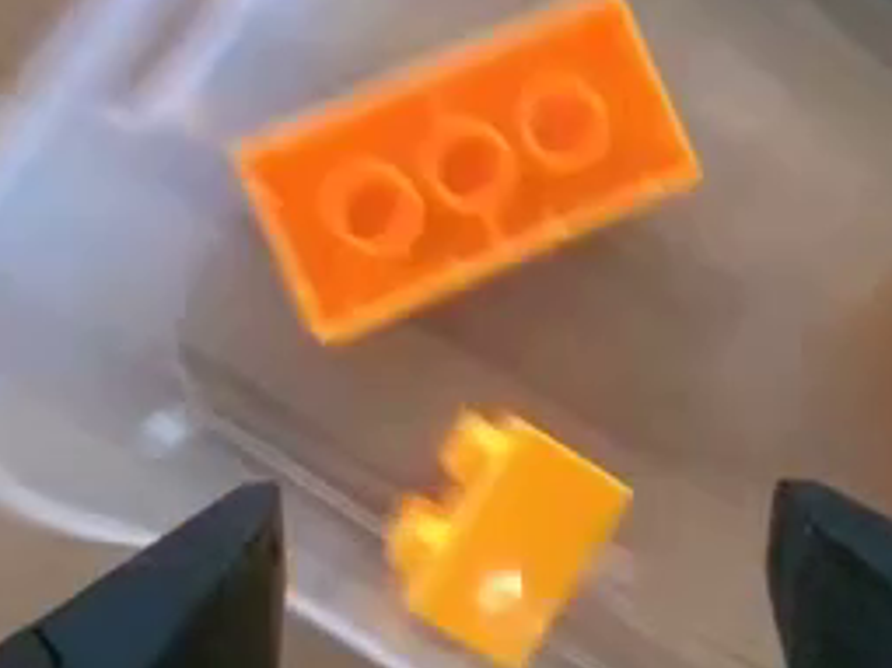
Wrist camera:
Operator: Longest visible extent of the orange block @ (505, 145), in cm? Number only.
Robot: 6.4
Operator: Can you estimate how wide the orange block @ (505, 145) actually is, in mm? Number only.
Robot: 33
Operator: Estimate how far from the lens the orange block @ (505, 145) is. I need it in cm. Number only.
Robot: 17.4
